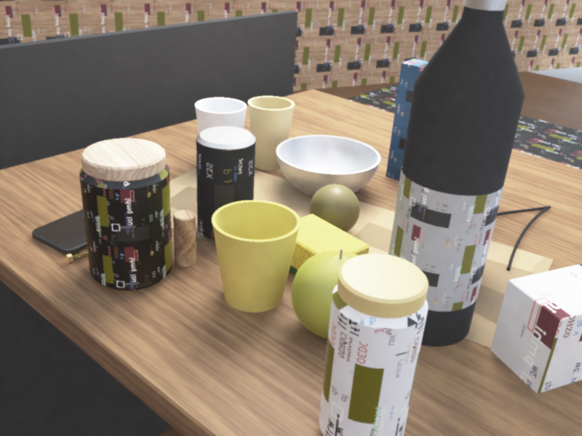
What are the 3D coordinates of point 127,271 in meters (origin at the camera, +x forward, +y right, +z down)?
(0.612, -0.161, 0.053)

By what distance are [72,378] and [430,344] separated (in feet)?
2.78

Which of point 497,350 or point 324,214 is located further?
point 324,214

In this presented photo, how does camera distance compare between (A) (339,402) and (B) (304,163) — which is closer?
(A) (339,402)

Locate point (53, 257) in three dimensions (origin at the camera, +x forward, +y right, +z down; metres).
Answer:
(0.676, -0.258, 0.043)

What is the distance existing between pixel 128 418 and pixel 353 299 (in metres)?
1.10

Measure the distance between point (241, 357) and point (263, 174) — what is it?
1.326 feet

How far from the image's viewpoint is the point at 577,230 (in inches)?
31.76

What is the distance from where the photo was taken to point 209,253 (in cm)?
70.3

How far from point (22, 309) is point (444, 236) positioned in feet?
2.63

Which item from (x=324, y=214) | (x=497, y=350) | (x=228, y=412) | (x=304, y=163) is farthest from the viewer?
(x=304, y=163)

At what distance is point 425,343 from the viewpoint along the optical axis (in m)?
0.58

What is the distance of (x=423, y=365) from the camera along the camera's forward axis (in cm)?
55.3

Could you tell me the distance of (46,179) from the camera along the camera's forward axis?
2.790 ft

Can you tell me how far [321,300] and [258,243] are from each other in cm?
7.7

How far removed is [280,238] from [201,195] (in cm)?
17.2

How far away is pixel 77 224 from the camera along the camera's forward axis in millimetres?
727

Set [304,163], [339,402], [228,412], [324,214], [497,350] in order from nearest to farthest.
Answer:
1. [339,402]
2. [228,412]
3. [497,350]
4. [324,214]
5. [304,163]

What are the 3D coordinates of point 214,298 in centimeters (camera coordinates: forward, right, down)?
(62.6, -7.6, 8.1)

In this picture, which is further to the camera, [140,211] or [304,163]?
[304,163]

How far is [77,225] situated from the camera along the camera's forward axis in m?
0.72

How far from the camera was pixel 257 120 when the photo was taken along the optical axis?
2.907 feet

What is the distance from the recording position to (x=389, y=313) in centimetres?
39.5
